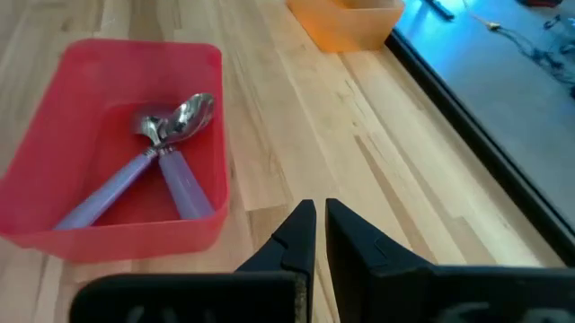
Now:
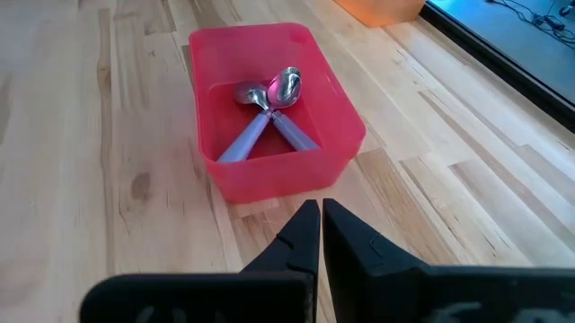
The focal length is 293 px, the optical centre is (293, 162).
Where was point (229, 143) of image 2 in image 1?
[102, 179]
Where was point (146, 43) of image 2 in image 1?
[57, 40]
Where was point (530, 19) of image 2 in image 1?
[530, 52]
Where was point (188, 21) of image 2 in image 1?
[118, 20]
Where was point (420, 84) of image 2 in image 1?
[360, 127]
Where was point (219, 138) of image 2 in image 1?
[92, 172]
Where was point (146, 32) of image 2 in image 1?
[64, 28]
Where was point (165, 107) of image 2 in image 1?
hidden
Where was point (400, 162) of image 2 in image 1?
hidden
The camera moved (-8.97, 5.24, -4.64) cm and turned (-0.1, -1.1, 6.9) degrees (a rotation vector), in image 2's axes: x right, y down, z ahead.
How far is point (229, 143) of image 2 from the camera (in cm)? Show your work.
Match in image 1: (102, 179)
Lens distortion: small
Corrected for the turn = (102, 179) rotated by (0.1, 1.1, -6.9) degrees = (113, 200)
Shift in x = 113 - 229 = -116 px
Pixels from centre = 113 - 293 = -180 px
Depth = (focal length * move right - pixels from centre * move ahead) / shift = (293 * (-8.97) - (-180) * (-4.64)) / (-116) = (-2628.21 - 835.2) / (-116) = -3463.41 / (-116) = 29.9 cm
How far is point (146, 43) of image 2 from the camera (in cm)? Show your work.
Match in image 1: (57, 40)
Lens distortion: small
Corrected for the turn = (57, 40) rotated by (0.1, 1.1, -6.9) degrees = (53, 70)
Shift in x = 53 - 146 = -93 px
Pixels from centre = 53 - 293 = -240 px
Depth = (focal length * move right - pixels from centre * move ahead) / shift = (293 * (-8.97) - (-240) * (-4.64)) / (-93) = (-2628.21 - 1113.6) / (-93) = -3741.81 / (-93) = 40.2 cm
